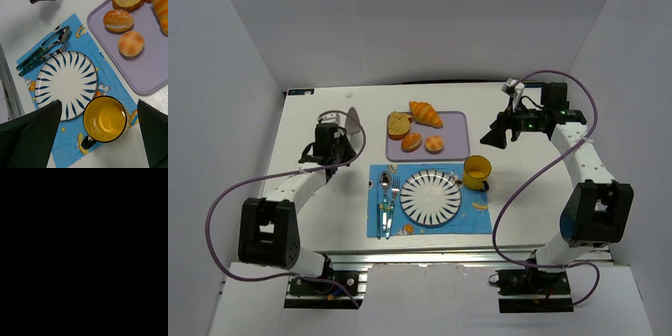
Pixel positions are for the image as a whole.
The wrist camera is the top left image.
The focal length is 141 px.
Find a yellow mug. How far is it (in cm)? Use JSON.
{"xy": [105, 119], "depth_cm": 33.8}
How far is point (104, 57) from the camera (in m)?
0.390
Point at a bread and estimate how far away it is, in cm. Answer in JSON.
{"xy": [118, 20], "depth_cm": 35.9}
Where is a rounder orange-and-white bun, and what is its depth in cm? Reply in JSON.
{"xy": [131, 43], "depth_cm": 33.7}
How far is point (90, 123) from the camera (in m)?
0.296
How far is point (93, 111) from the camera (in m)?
0.309
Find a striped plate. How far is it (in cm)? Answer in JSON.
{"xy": [66, 83], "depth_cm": 40.3}
